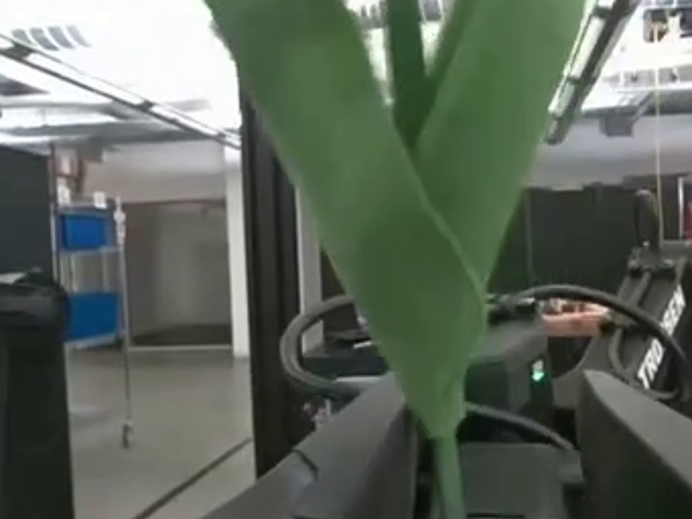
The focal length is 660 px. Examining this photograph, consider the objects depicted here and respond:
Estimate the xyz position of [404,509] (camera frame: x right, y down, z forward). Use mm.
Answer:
(9, 36, 93)

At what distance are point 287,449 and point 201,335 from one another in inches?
183.60

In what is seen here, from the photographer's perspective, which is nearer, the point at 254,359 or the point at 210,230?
the point at 254,359

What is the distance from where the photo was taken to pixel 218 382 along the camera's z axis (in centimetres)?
539.5

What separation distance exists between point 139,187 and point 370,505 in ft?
17.395

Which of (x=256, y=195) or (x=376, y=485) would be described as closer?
(x=376, y=485)

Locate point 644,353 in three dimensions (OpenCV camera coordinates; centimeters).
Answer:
(18.8, 6.0, 39.1)

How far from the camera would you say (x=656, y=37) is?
4.103 metres

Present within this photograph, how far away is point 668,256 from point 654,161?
169.25 inches

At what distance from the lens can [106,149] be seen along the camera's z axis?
5.139 metres

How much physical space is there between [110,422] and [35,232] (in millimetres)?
2249

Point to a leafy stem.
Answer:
(439, 321)

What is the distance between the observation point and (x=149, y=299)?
5.094 m

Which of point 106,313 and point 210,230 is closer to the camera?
point 106,313

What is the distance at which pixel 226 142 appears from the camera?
201.02 inches

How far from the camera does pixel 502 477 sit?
213 mm

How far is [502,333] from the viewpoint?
0.936 ft

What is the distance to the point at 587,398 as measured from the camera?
9.4 cm
